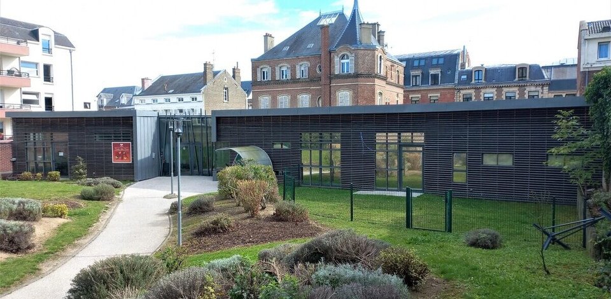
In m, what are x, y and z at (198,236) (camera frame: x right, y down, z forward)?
(-2.94, 2.40, 12.57)

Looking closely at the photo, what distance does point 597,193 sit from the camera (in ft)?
42.6

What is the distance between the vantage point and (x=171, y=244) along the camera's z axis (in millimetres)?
12141

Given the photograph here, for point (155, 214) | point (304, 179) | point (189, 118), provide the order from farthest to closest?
1. point (189, 118)
2. point (304, 179)
3. point (155, 214)

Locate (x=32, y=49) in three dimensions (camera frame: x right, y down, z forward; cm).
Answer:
(-2321, -848, 3906)

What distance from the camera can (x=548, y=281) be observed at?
695cm

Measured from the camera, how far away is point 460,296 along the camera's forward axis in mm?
6512

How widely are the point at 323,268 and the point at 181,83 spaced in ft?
180

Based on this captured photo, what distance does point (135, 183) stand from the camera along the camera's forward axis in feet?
82.0

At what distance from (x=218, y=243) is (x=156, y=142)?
17.9 meters

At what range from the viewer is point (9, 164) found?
2731 centimetres

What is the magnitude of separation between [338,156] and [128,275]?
15.8 meters

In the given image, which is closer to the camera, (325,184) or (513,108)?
(513,108)

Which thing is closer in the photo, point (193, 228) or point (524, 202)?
point (193, 228)

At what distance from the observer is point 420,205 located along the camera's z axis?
17016mm

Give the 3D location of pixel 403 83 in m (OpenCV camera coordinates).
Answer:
(10.73, -7.23, 50.41)

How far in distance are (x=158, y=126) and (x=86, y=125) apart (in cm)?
402

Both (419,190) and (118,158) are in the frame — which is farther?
(118,158)

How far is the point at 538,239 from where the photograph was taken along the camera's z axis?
11.4 metres

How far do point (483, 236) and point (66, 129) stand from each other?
24133 mm

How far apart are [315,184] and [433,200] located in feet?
21.9

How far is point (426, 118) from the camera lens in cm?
2006

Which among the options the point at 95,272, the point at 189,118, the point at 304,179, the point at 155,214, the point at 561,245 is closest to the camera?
the point at 95,272
